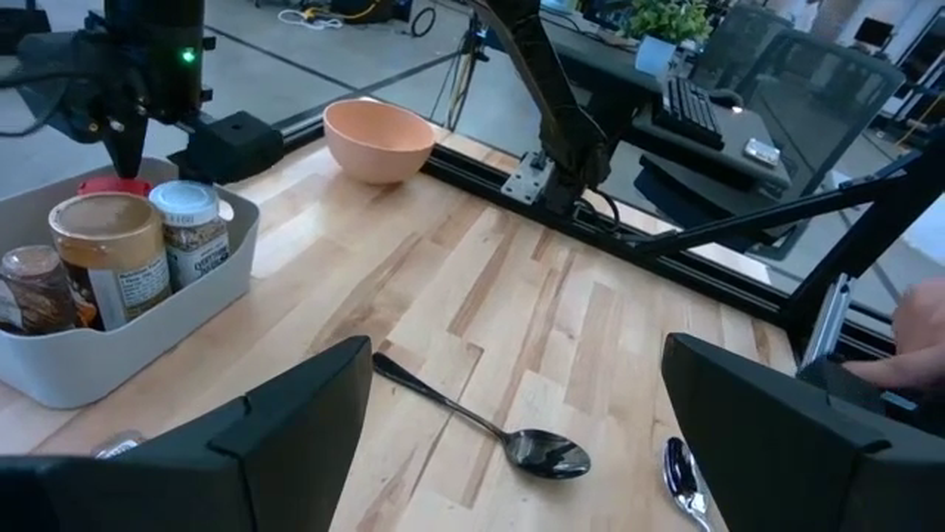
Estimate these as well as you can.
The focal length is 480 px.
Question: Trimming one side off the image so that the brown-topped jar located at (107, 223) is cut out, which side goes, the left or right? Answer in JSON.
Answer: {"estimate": "left"}

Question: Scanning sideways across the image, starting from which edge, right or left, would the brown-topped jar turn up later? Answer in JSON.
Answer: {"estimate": "right"}

